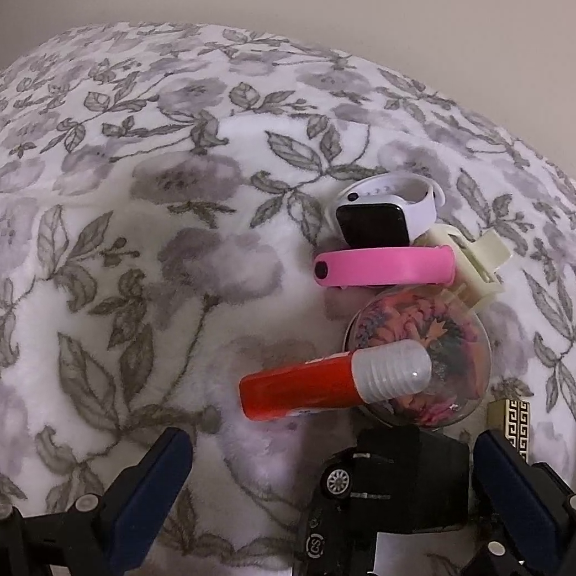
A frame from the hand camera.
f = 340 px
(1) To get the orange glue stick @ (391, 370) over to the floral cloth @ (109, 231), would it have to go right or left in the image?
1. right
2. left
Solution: 2. left
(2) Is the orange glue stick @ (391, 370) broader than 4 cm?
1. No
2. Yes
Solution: 1. No
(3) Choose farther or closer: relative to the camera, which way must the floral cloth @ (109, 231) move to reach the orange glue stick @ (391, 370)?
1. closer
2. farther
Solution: 1. closer
